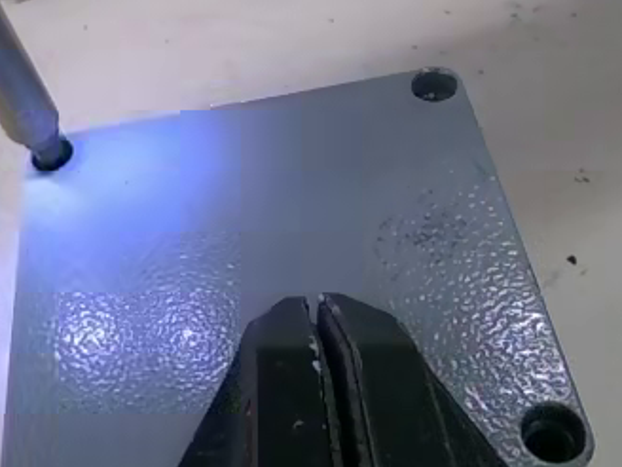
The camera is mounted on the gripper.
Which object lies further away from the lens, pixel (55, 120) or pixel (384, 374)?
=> pixel (55, 120)
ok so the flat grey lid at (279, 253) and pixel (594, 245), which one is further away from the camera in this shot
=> pixel (594, 245)
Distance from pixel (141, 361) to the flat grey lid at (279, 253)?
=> about 2.6cm
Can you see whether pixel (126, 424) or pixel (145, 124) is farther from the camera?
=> pixel (145, 124)
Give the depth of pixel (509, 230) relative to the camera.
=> about 11.1cm
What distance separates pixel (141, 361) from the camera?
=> about 10.3cm
